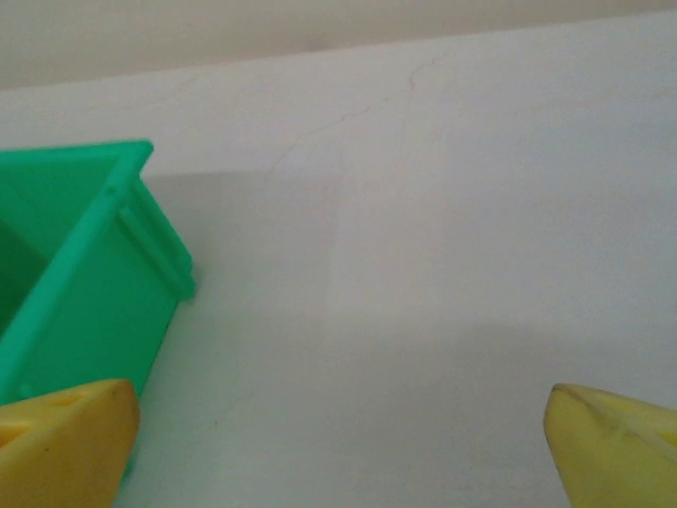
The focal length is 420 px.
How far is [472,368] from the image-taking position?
17.8cm

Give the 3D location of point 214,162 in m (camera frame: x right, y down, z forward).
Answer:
(-0.090, -0.068, 0.307)

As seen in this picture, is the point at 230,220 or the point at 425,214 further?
the point at 230,220

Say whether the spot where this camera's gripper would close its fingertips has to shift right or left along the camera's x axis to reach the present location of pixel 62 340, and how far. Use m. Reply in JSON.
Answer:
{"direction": "left", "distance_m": 0.095}

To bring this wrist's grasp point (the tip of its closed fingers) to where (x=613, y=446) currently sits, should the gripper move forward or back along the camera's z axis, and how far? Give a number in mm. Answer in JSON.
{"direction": "back", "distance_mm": 21}

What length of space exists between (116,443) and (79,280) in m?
0.082

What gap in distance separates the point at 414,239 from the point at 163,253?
0.425 feet

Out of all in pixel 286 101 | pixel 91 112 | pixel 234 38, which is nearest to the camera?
pixel 286 101

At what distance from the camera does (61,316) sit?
5.51 inches

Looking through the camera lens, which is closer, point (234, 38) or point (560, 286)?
point (560, 286)

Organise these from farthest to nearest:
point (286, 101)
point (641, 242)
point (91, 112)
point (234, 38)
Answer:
point (234, 38), point (91, 112), point (286, 101), point (641, 242)

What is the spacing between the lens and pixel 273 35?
41.5 centimetres

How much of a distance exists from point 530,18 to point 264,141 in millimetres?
268

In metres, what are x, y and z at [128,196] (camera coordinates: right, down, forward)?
(-0.087, -0.024, 0.173)

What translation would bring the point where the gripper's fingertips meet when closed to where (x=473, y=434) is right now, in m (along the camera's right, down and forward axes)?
(0.052, 0.037, 0.068)

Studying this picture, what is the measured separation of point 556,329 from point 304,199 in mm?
159

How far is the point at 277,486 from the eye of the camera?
0.160 meters

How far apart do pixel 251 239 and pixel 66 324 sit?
0.120m

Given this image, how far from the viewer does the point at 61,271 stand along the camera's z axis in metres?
0.142

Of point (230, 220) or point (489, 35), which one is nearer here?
point (230, 220)

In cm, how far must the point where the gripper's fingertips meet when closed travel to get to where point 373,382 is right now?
9.2

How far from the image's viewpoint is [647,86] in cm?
28.6

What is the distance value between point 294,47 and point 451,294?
330mm

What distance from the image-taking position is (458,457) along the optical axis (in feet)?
0.515

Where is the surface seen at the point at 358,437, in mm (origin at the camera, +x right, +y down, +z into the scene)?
(9, 74, 167)

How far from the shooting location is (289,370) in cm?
19.1

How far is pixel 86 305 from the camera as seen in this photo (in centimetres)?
15.3
